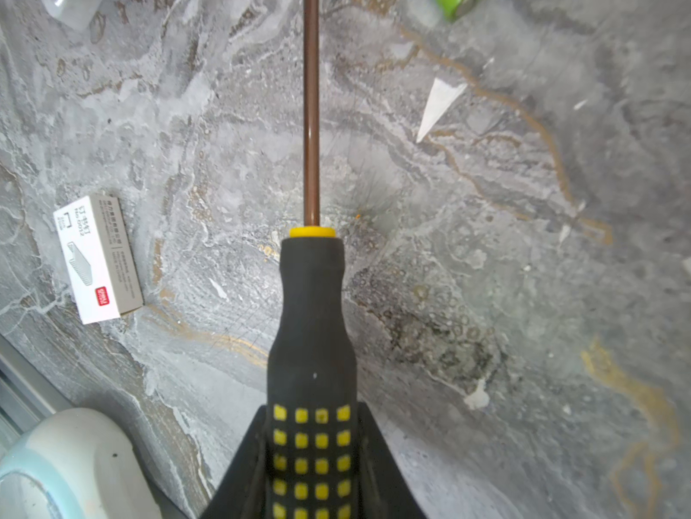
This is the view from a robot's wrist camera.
What depth does the camera see the small staple box at (x=97, y=261) at?
12.7 cm

What depth does the camera see the pale clock at (x=72, y=463) at?
12.9 cm

What depth does the camera see the spot at (x=629, y=15) at?
8.6 cm

What depth does the camera see the spot at (x=622, y=347) at?
9.7 cm

